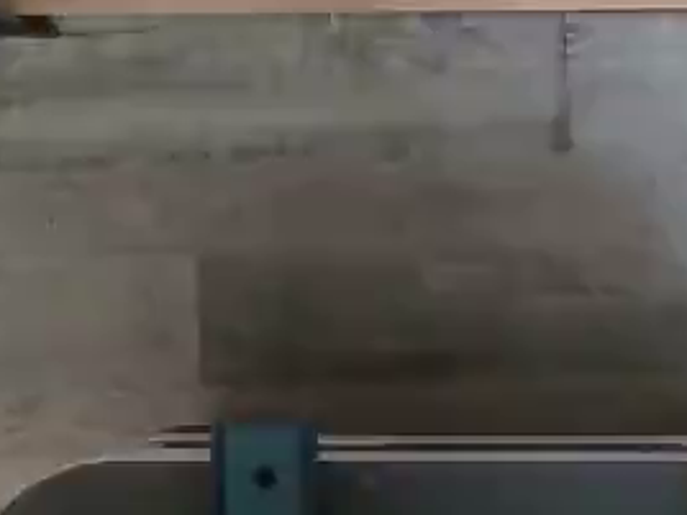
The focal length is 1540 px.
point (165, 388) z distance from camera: 102 cm.
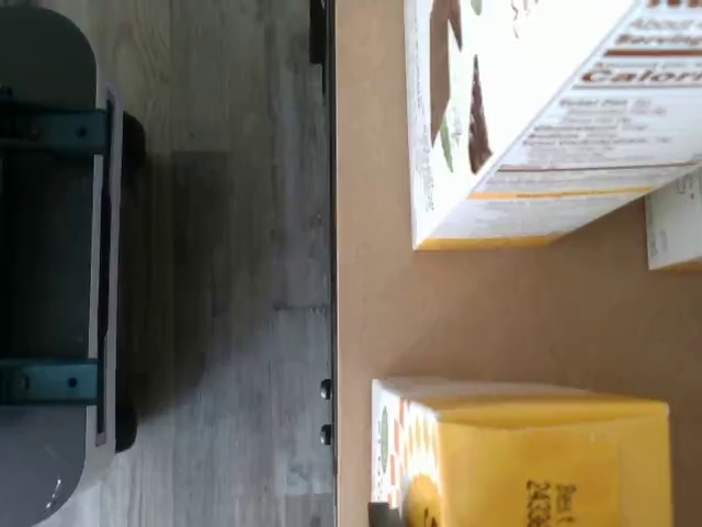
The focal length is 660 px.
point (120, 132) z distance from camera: 73 cm.
